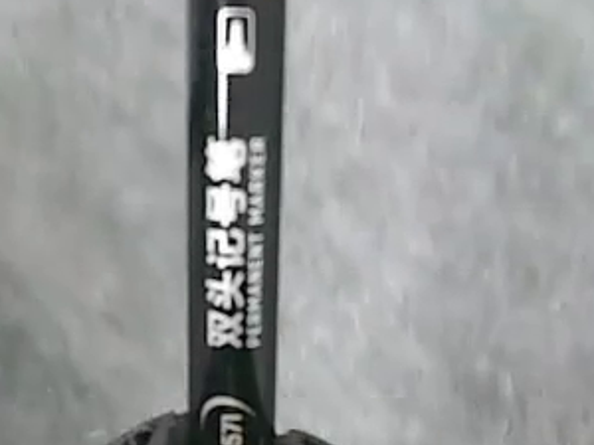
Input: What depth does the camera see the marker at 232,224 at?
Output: Approx. 107 mm.
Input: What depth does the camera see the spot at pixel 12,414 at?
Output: Approx. 223 mm.
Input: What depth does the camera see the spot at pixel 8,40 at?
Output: Approx. 259 mm.
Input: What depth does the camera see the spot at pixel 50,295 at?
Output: Approx. 235 mm.
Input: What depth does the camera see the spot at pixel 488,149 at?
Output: Approx. 261 mm.
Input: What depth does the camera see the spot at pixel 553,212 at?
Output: Approx. 257 mm.
